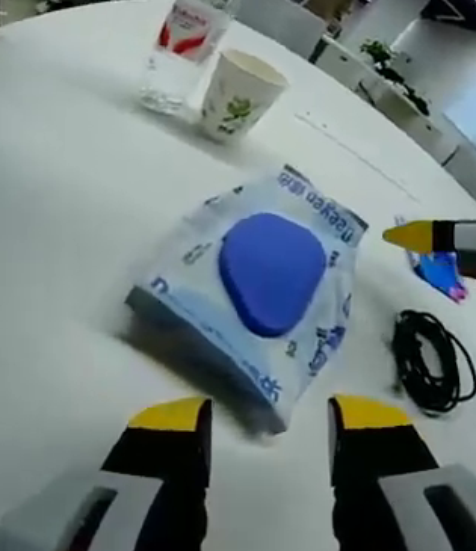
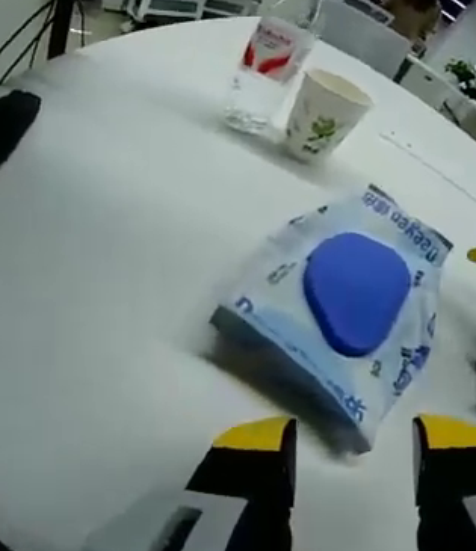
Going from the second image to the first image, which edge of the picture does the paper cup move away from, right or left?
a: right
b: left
a
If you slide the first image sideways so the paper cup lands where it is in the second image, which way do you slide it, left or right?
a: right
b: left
a
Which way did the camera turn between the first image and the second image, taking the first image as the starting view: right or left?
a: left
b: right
a
